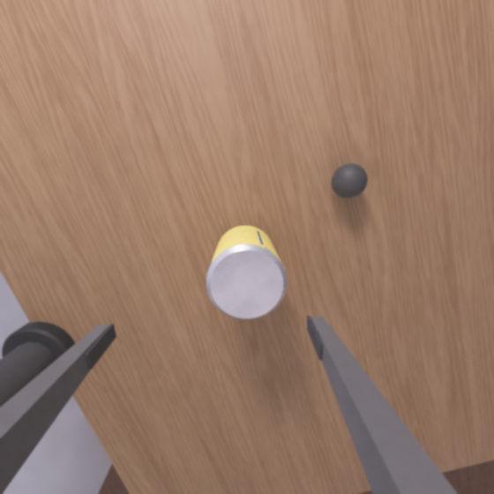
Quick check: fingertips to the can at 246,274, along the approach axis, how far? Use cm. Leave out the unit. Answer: 8.9
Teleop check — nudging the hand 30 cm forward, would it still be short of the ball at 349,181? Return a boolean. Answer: False
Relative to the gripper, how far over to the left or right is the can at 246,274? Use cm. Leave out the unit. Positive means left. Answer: -2.1
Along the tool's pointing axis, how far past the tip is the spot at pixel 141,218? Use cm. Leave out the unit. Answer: 20.0
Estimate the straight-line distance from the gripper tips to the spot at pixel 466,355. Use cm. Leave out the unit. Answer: 43.8
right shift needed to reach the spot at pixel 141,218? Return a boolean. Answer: False
